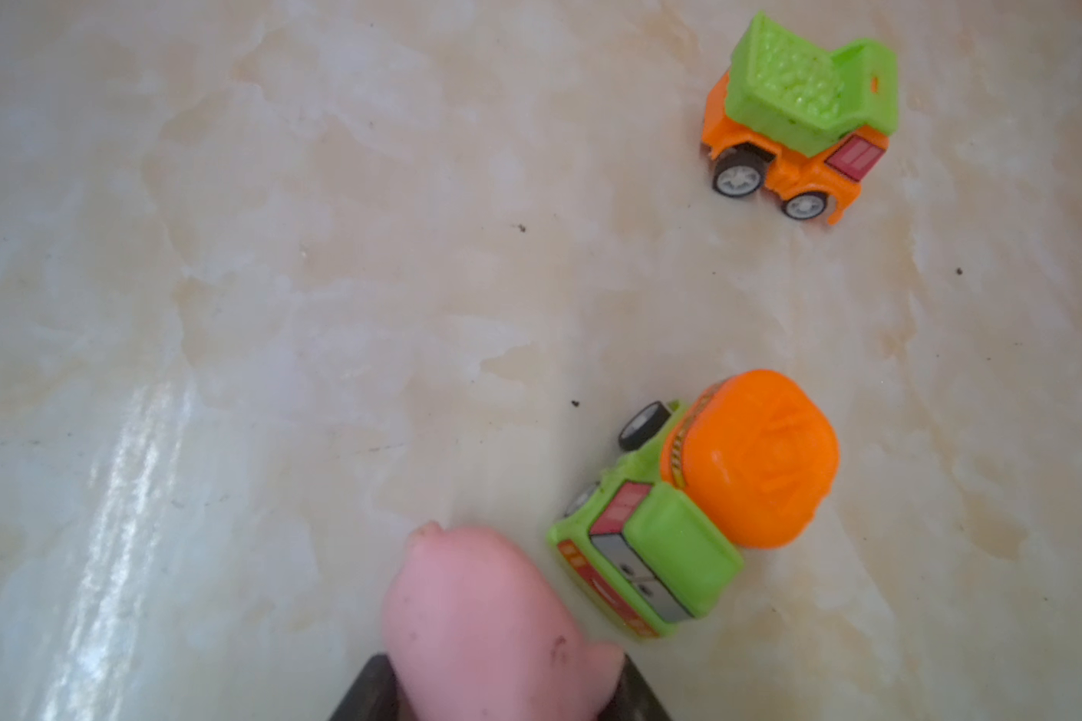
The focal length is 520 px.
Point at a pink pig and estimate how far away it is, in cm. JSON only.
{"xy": [506, 678], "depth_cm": 8.1}
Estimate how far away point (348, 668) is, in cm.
9.9
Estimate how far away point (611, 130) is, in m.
0.146
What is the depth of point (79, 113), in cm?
11.4
